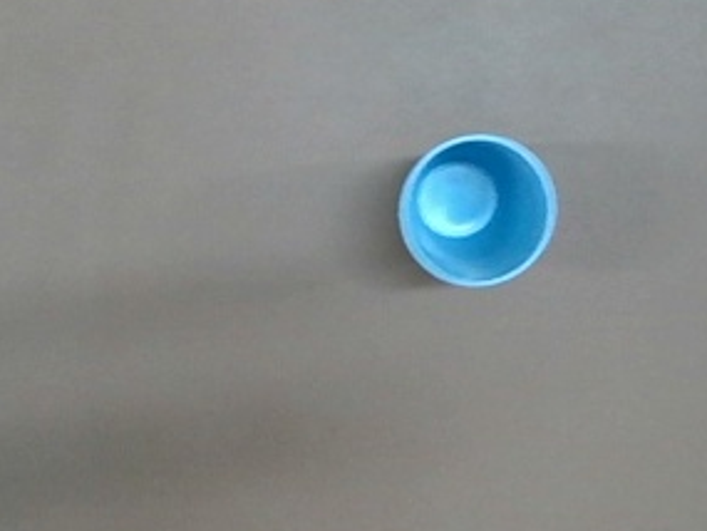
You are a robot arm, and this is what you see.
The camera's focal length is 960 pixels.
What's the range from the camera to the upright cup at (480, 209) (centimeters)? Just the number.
59.5
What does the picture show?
An empty blue cup seen from above on a plain grey surface.
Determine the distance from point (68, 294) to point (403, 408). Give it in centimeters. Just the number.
22.6
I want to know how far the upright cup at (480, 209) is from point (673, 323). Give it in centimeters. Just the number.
14.5
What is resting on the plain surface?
A blue cup is on the grey surface.
